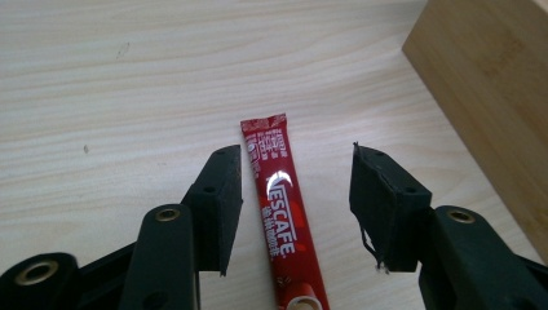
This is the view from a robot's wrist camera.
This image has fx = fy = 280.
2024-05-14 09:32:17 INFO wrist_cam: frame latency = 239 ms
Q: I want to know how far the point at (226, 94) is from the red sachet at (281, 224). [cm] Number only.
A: 9.4
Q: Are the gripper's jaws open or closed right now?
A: They're open.
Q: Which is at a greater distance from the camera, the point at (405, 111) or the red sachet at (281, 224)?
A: point at (405, 111)
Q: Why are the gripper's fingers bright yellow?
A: The fingers are actually black, not bright yellow.
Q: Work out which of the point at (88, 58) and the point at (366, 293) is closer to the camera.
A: point at (366, 293)
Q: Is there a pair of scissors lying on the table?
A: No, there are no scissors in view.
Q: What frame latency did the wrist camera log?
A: 239 ms
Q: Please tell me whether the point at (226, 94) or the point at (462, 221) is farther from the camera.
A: point at (226, 94)
